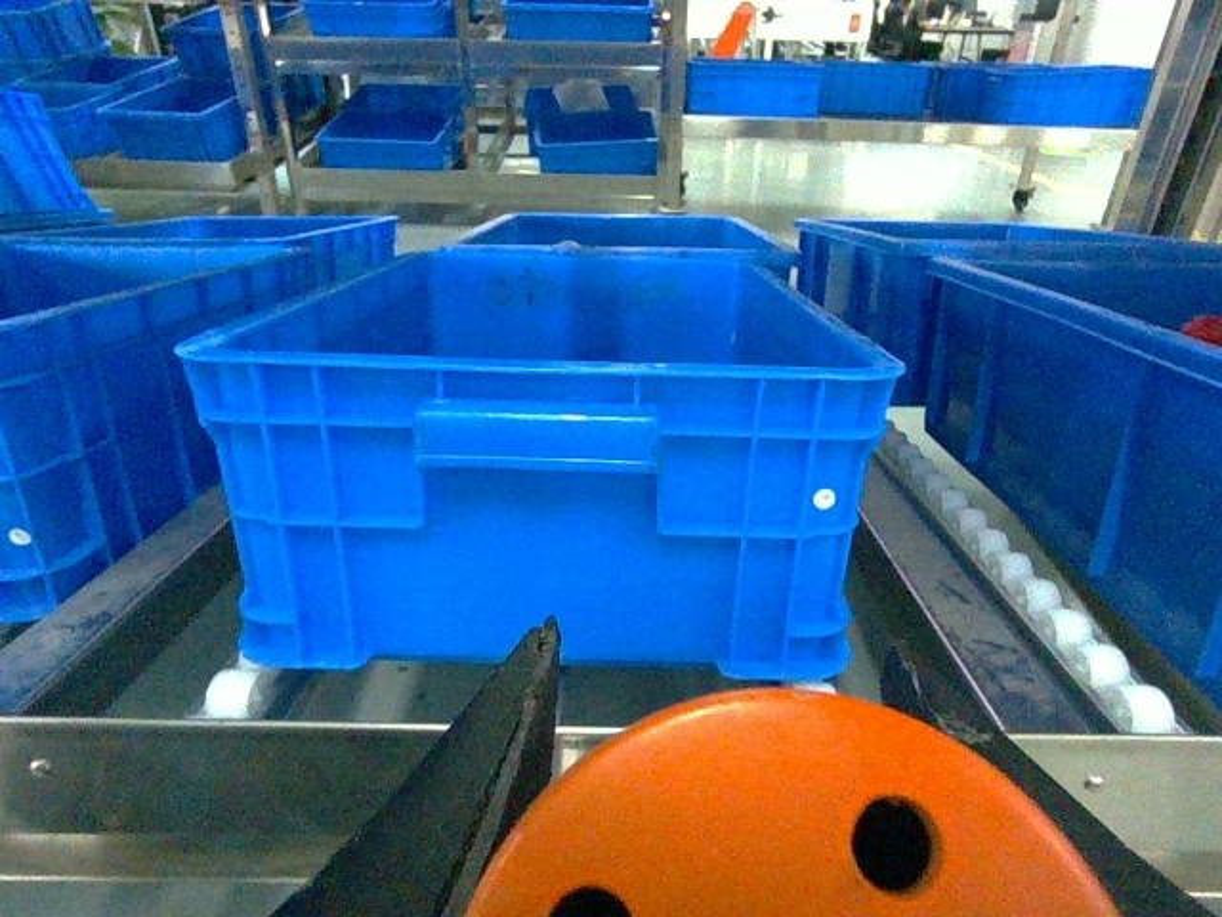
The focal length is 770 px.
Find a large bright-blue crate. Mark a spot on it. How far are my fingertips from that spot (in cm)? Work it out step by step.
Where the fingertips would meet: pixel (692, 647), depth: about 10.1 cm
Large bright-blue crate: pixel (468, 438), depth: about 32.0 cm
Forward = object depth - fingertip depth = 32.0 - 10.1 = 21.9 cm
Right of the fingertips: about -7.4 cm
Down from the fingertips: about -3.7 cm
Straight-line distance = sqrt(forward^2 + right^2 + down^2) = sqrt(21.9^2 + (-7.4)^2 + (-3.7)^2) = 23.4 cm
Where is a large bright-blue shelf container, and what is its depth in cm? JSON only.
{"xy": [863, 268], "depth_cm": 86.4}
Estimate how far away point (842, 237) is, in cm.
90.5
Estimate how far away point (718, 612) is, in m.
0.376
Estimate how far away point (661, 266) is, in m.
0.717
